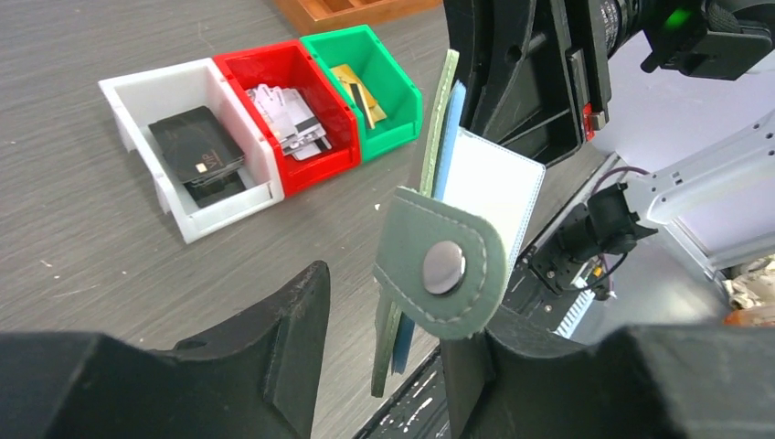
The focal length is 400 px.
Relative to the white card located at [489, 187], the red bin located at [245, 66] is on the left in the image.
If the robot picked up the white bin located at [137, 96], it would carry it to the white card located at [489, 187] by moving it to the right in the frame.
In distance from the camera, the white card located at [489, 187] compared with the white bin located at [137, 96] is closer.
the depth move for the red bin located at [245, 66] to reach the white card located at [489, 187], relative to the camera, is closer
